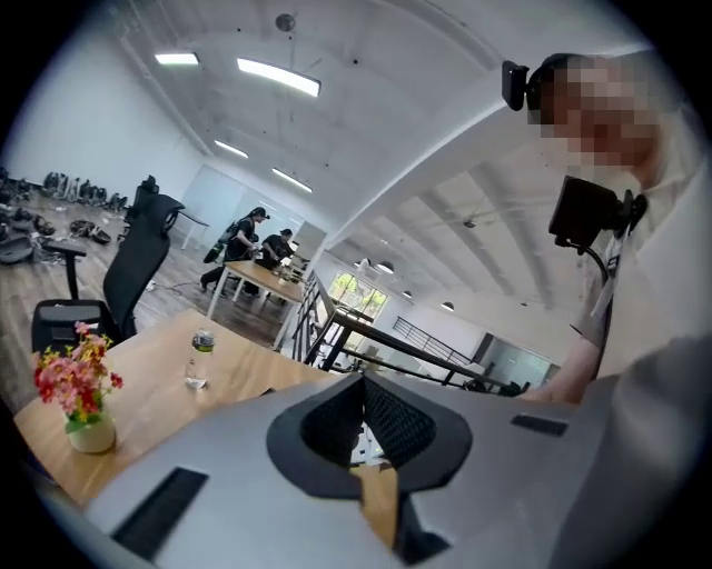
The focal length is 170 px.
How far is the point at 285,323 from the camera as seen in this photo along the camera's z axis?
1951 millimetres

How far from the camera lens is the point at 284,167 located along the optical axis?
467.5 centimetres

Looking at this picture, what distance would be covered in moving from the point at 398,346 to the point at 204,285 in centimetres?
314.8

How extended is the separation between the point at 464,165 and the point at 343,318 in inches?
49.68

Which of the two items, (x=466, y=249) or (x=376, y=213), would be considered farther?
(x=466, y=249)

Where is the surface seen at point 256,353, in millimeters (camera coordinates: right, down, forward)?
(-456, 295, 657)

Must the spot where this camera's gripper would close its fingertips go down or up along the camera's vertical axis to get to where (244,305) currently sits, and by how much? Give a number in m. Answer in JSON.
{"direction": "down", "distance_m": 0.248}

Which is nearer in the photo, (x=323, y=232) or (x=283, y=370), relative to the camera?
(x=283, y=370)

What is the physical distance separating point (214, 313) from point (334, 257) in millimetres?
6296

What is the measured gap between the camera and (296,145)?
3545mm

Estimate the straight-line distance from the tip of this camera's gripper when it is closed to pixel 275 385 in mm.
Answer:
636

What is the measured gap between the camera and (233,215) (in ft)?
14.23

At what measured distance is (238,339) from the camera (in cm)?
67.0

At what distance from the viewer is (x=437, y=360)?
1.55 meters

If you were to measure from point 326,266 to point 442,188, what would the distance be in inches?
231.32

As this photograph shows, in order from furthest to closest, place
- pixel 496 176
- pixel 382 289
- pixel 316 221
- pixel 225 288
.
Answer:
pixel 382 289 → pixel 316 221 → pixel 225 288 → pixel 496 176

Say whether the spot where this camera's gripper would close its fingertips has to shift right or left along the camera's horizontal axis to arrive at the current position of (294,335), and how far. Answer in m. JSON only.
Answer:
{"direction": "left", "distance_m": 0.943}

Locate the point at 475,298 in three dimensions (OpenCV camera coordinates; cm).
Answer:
(453.2, 39.5, 575.2)

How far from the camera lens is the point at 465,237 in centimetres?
370.4

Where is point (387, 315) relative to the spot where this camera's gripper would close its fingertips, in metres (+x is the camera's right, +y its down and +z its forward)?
(1.400, 1.250, 7.879)

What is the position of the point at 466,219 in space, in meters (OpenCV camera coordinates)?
(1.670, -1.066, 2.234)

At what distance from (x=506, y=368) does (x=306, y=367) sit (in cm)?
690.3

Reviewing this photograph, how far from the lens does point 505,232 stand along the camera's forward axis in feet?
9.04

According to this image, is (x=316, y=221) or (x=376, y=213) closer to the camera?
(x=376, y=213)

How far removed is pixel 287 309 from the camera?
3.79m

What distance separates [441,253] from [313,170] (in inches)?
192.60

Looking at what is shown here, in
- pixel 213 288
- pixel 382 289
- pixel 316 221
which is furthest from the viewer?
pixel 382 289
